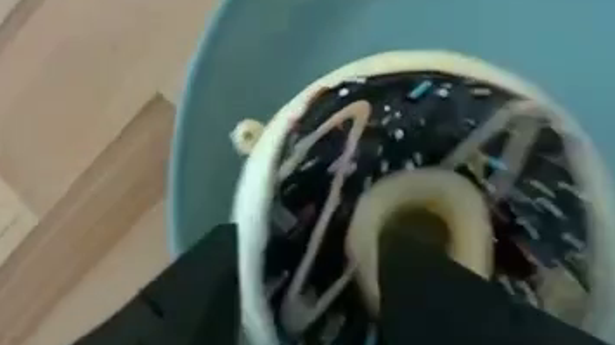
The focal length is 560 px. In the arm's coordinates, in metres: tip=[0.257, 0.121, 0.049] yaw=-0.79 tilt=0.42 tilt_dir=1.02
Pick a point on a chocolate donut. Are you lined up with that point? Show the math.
Chocolate donut: at (425, 227)
Where the gripper would land: (316, 251)
Gap right in the image: about 0.020 m
Gap up in the image: about 0.005 m
Image right, in the arm's axes = (cos(yaw), sin(yaw)) = (cos(-0.79), sin(-0.79)) = (0.704, -0.710)
Image up, in the arm's axes = (-sin(yaw), cos(yaw)) = (0.710, 0.704)
Move = gap right * image right + gap up * image up = 0.020 * (0.704, -0.710) + 0.005 * (0.710, 0.704) = (0.018, -0.011) m
Target = tip + move = (0.257, 0.121) + (0.018, -0.011) = (0.275, 0.110) m
Distance to move = sqrt(0.018^2 + (-0.011)^2) = 0.021 m
Lined up (within 0.02 m)? 0.021 >= 0.02, so no
